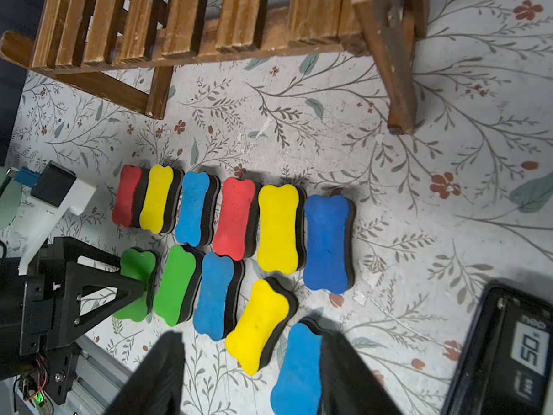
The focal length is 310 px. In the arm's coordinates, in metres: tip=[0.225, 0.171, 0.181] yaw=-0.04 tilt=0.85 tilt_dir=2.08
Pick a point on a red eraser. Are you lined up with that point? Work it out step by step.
Red eraser: pixel (236, 228)
Spot straight below the gripper: (370, 289)
Error right in the image ≈ -0.113 m
Error up in the image ≈ 0.046 m
Image right, in the arm's axes = (cos(yaw), sin(yaw)) = (cos(-0.04), sin(-0.04)) = (0.999, -0.040)
Image up, in the arm's axes = (-sin(yaw), cos(yaw)) = (0.040, 0.999)
Move = error right × image right + error up × image up = -0.113 × (0.999, -0.040) + 0.046 × (0.040, 0.999) = (-0.111, 0.050) m
Target = tip + move = (0.225, 0.171) + (-0.111, 0.050) = (0.114, 0.221) m
Distance to move = √((-0.111)² + 0.050²) = 0.122 m
Lined up (within 0.02 m)? 0.122 ≥ 0.02, so no
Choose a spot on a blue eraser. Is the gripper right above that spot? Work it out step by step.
Blue eraser: pixel (297, 391)
Spot straight below the gripper: (370, 289)
Error right in the image ≈ -0.056 m
Error up in the image ≈ -0.073 m
Image right, in the arm's axes = (cos(yaw), sin(yaw)) = (cos(-0.04), sin(-0.04)) = (0.999, -0.040)
Image up, in the arm's axes = (-sin(yaw), cos(yaw)) = (0.040, 0.999)
Move = error right × image right + error up × image up = -0.056 × (0.999, -0.040) + (-0.073) × (0.040, 0.999) = (-0.059, -0.071) m
Target = tip + move = (0.225, 0.171) + (-0.059, -0.071) = (0.166, 0.100) m
Distance to move = √((-0.059)² + (-0.071)²) = 0.092 m
Lined up (within 0.02 m)? 0.092 ≥ 0.02, so no
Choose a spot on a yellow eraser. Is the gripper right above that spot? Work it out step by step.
Yellow eraser: pixel (282, 201)
Spot straight below the gripper: (370, 289)
Error right in the image ≈ -0.066 m
Error up in the image ≈ 0.065 m
Image right, in the arm's axes = (cos(yaw), sin(yaw)) = (cos(-0.04), sin(-0.04)) = (0.999, -0.040)
Image up, in the arm's axes = (-sin(yaw), cos(yaw)) = (0.040, 0.999)
Move = error right × image right + error up × image up = -0.066 × (0.999, -0.040) + 0.065 × (0.040, 0.999) = (-0.063, 0.068) m
Target = tip + move = (0.225, 0.171) + (-0.063, 0.068) = (0.162, 0.239) m
Distance to move = √((-0.063)² + 0.068²) = 0.093 m
Lined up (within 0.02 m)? 0.093 ≥ 0.02, so no
